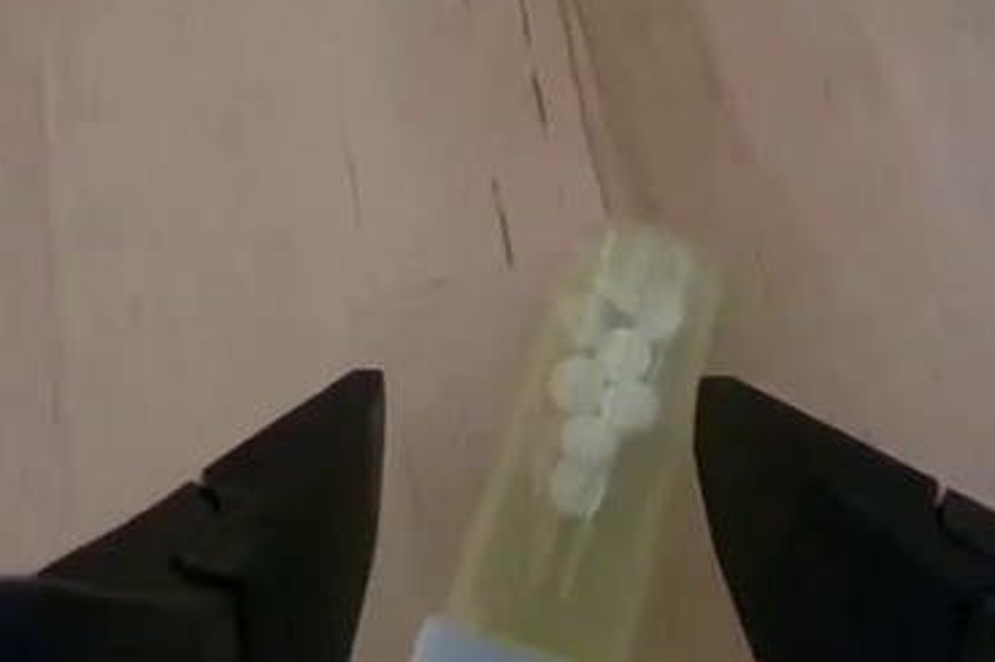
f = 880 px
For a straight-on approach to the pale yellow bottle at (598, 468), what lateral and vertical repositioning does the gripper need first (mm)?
7mm right and 15mm down

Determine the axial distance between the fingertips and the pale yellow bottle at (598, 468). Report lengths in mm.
13mm

